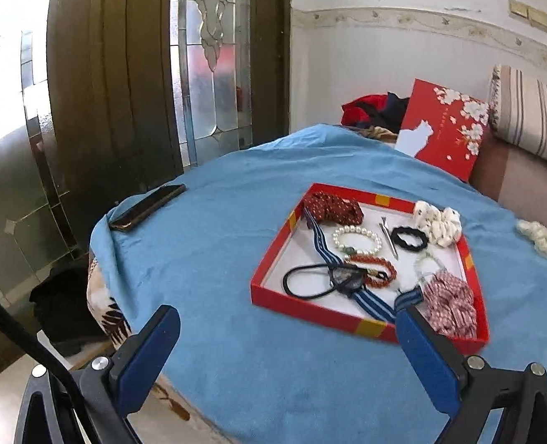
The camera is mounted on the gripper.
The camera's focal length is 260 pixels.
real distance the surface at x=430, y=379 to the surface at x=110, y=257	390 mm
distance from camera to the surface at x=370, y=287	272 mm
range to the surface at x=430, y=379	65 mm
